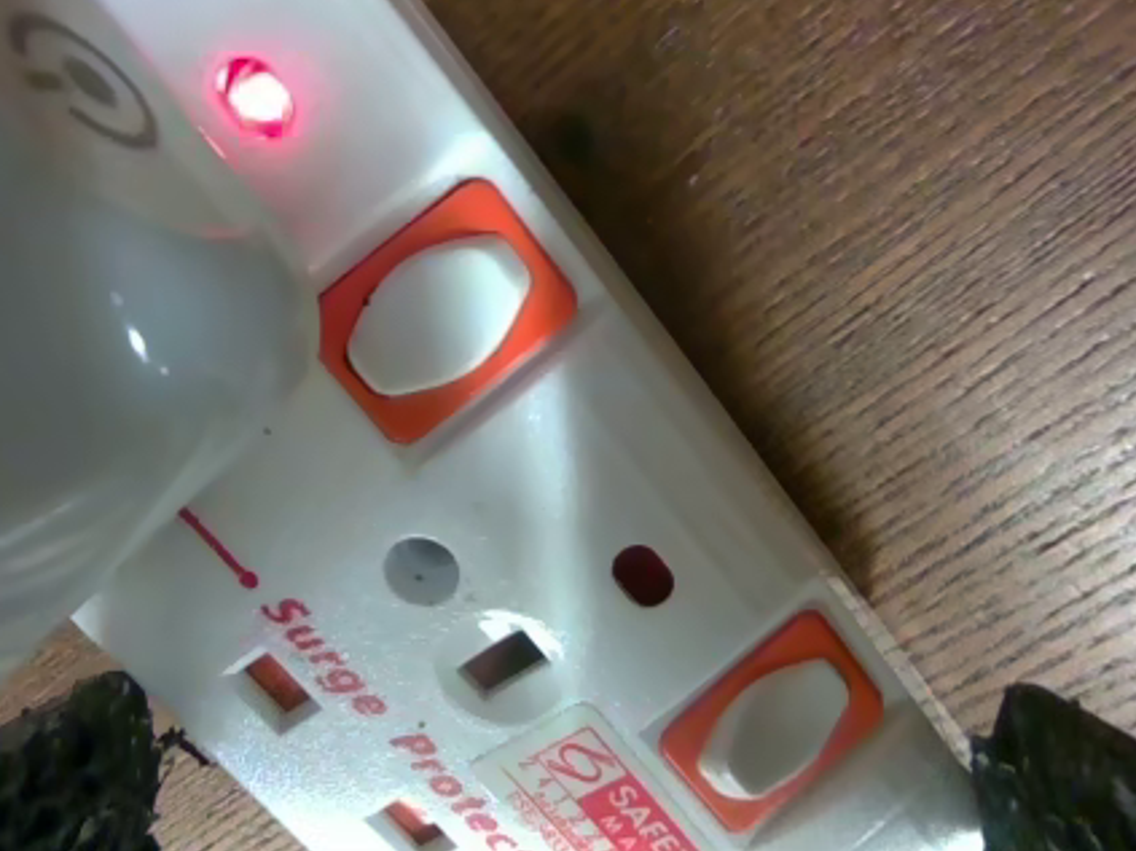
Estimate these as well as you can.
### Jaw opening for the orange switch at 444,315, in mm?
about 21mm

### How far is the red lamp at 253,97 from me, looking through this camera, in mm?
about 71mm

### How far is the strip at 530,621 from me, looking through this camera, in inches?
about 3.4in

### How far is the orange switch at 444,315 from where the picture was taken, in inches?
about 3.0in

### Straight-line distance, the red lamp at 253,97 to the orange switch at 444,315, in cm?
about 2.4cm

